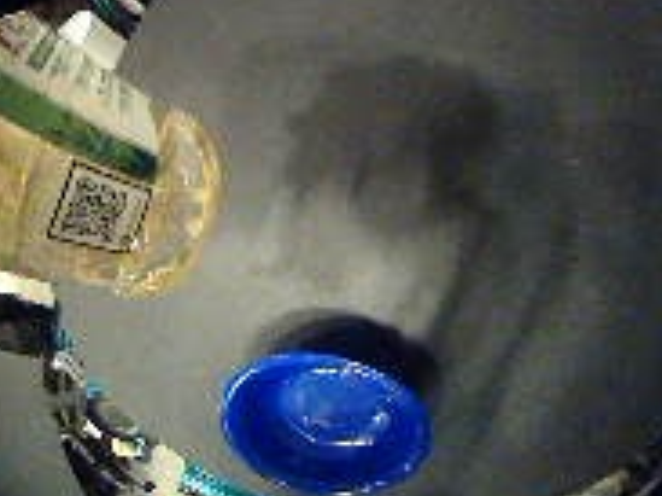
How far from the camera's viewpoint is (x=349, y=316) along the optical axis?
0.284 meters

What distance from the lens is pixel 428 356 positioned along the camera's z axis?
278 millimetres

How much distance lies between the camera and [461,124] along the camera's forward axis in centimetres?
25.5

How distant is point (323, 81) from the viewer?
0.267 meters

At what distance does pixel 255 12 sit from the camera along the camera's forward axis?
0.267 metres

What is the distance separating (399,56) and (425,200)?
0.169m

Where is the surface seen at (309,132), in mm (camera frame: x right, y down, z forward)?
(-23, -120, 274)

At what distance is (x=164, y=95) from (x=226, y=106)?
0.350 ft

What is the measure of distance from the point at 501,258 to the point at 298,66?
0.307 metres

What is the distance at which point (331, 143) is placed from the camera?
10.74 inches

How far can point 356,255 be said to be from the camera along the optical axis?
279 millimetres

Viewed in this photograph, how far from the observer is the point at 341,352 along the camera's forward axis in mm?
288

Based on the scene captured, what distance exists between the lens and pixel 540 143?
0.247 m

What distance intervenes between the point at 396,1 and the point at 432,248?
305mm

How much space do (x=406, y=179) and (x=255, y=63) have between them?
23.0 cm

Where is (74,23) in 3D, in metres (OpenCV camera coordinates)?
(-0.760, -0.531, 0.394)

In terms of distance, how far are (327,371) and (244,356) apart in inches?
3.42

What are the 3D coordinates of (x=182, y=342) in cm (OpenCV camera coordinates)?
(-16.5, 12.3, 31.0)
